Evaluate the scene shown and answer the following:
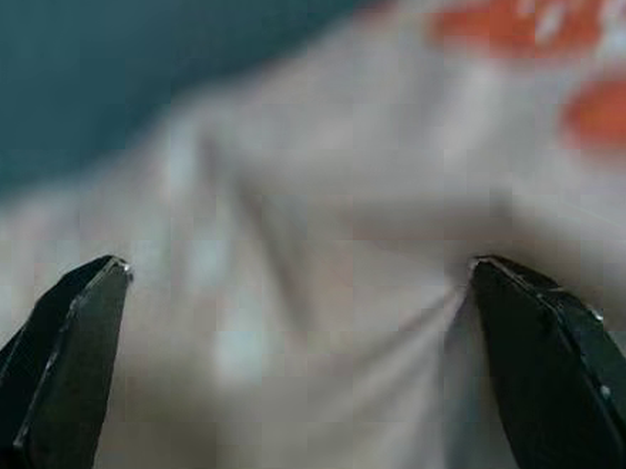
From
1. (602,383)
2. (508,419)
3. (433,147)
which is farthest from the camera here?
(433,147)

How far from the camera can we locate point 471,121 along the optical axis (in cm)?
12.8

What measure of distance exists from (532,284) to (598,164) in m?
0.033

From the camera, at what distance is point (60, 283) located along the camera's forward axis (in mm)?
92

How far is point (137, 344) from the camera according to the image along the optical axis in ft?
0.372

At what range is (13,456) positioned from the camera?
0.218ft

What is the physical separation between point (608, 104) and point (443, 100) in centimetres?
3.4

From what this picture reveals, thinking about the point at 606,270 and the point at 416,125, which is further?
the point at 416,125

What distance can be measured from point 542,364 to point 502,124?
0.057m

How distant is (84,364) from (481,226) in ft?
0.239

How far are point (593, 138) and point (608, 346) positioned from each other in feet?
0.169

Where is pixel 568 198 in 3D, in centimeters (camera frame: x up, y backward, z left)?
(0.7, -10.6, -4.5)

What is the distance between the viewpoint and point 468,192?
111 mm

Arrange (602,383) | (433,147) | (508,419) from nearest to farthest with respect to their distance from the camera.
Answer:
(602,383) < (508,419) < (433,147)

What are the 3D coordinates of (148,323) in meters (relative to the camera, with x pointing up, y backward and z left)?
(-0.018, -0.119, 0.034)

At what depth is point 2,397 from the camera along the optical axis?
7.1 cm

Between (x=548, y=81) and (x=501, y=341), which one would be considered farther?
(x=548, y=81)

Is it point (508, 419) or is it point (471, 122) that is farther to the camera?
point (471, 122)

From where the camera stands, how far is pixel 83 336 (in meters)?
0.087

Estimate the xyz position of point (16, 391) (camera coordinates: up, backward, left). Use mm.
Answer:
(-20, -72, 38)

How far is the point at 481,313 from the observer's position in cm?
10.5

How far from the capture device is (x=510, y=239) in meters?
0.108
